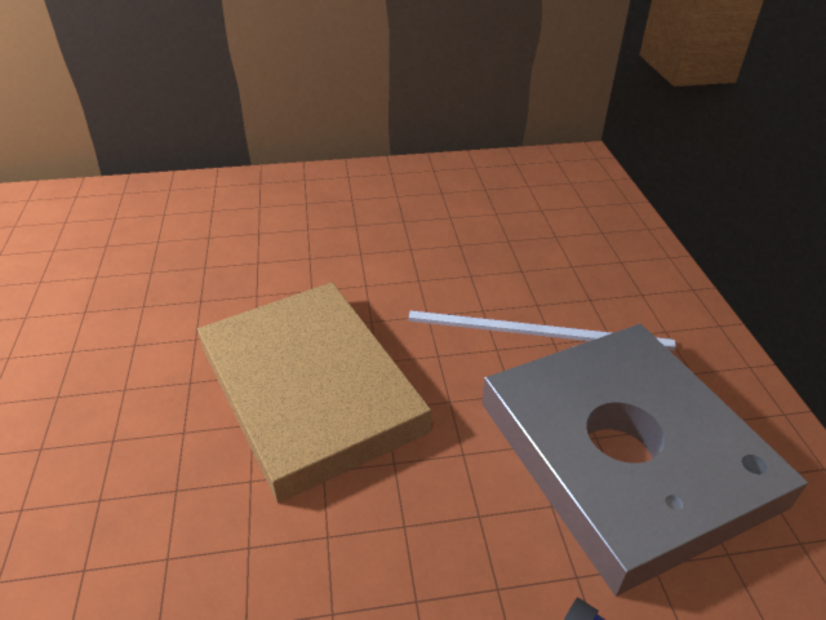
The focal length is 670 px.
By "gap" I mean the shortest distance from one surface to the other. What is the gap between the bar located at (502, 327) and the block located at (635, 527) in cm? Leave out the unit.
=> 0.5
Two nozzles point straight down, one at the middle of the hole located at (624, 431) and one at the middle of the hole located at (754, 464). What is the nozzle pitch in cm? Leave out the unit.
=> 8.7
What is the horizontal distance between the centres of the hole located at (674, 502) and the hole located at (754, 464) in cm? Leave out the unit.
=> 7.1
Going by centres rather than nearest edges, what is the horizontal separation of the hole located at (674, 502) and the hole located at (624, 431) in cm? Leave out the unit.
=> 6.1
